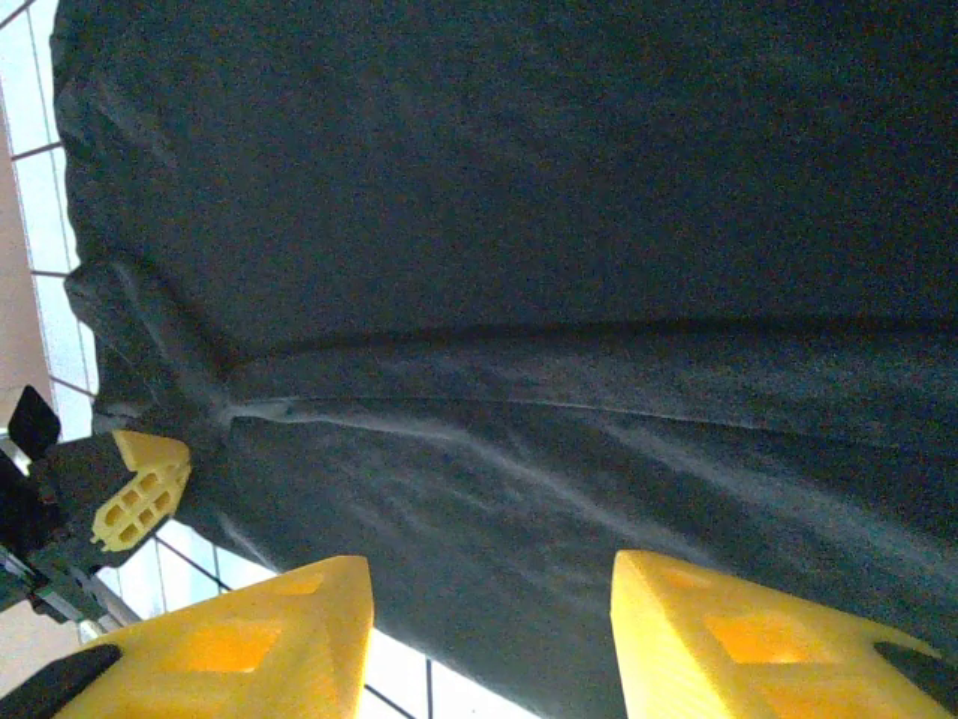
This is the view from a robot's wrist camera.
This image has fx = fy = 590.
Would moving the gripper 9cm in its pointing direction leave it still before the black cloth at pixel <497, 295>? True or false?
true

